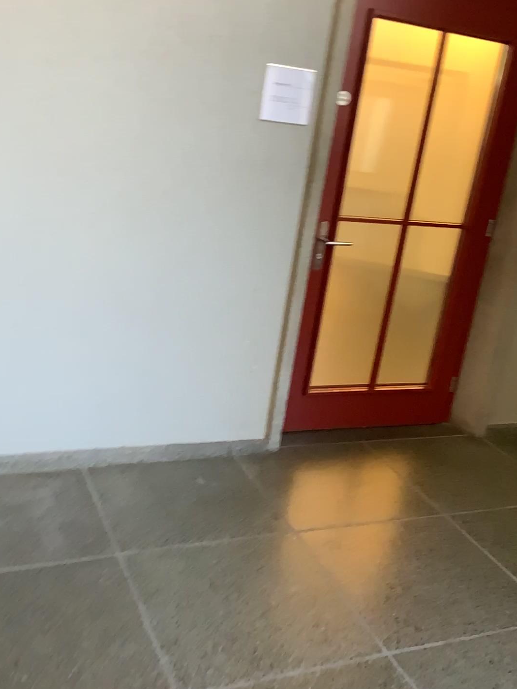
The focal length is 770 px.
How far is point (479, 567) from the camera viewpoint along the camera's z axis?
9.72ft

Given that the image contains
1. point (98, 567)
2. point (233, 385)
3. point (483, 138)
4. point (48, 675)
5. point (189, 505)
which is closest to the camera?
point (48, 675)

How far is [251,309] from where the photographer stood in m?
3.39

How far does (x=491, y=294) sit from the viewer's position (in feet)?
12.9

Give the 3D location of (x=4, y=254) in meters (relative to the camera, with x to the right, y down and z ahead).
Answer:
(-0.94, -0.33, 2.87)

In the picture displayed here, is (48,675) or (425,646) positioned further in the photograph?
(425,646)

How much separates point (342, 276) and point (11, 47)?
5.87 ft

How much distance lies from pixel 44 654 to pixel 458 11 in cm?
308

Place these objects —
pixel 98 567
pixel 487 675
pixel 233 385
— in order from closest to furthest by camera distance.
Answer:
1. pixel 487 675
2. pixel 98 567
3. pixel 233 385

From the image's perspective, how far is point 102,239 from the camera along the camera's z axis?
9.86ft

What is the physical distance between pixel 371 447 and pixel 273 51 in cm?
195

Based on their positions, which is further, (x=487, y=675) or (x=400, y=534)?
(x=400, y=534)

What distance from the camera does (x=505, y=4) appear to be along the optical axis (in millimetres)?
3536

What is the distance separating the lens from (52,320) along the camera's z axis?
3.03 metres

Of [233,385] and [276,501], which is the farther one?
[233,385]

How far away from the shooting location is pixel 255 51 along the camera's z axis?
2978 millimetres

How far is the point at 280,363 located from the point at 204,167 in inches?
38.3

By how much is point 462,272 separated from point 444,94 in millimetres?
918

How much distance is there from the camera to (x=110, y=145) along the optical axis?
2.88m

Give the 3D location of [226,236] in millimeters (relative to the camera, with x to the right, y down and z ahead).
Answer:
(-135, -451, 3206)

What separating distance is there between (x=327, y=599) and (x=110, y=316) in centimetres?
138

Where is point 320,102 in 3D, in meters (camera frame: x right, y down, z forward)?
(0.26, -1.00, 3.15)

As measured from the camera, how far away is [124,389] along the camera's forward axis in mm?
3268
